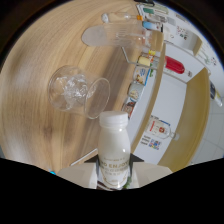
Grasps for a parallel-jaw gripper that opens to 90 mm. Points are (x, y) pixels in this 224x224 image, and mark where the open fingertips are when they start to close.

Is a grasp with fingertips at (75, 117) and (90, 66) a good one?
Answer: Yes

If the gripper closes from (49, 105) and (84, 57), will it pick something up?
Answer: No

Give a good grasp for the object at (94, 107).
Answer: [[72, 119], [91, 66]]

